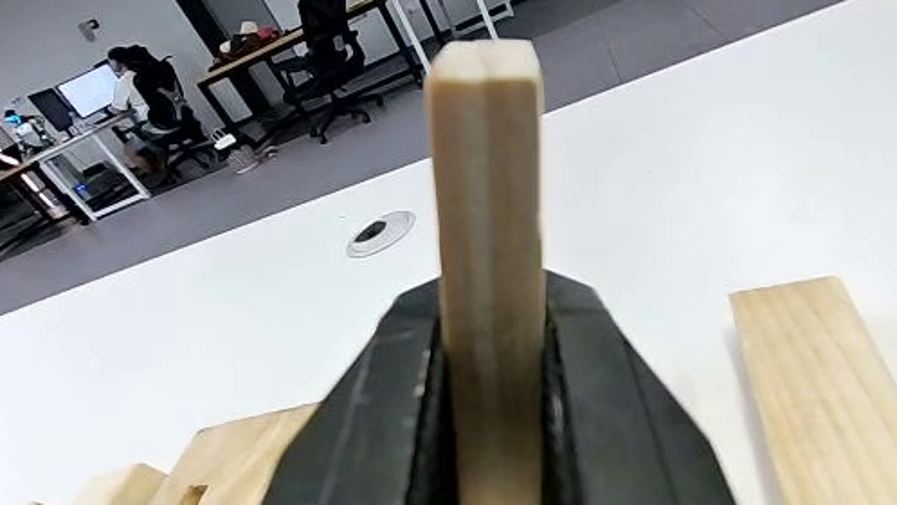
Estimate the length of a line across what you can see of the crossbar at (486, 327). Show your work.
Actual span: about 1.3 cm
Endpoints: (441, 331), (545, 324)
Span in the image = sqrt((545 - 441)^2 + (331 - 324)^2) = 104 px
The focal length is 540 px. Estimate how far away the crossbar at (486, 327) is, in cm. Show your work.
Distance = focal length * actual span / span in the image = 540 * 1.3 / 104 = 6.8 cm
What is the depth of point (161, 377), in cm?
37.3
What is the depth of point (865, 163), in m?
0.260
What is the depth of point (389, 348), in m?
0.070
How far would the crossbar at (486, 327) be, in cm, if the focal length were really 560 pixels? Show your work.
Distance = focal length * actual span / span in the image = 560 * 1.3 / 104 = 7.0 cm
